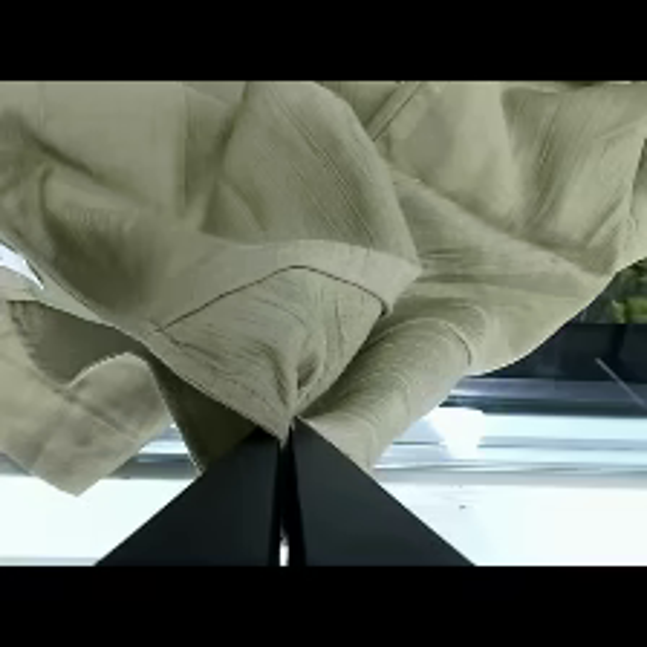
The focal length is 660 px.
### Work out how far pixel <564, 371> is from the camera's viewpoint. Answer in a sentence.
It's 37.9 cm away.

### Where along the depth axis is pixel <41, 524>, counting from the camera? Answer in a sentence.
I'd say 41.5 cm.

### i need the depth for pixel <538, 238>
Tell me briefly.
Looks like 31.2 cm.

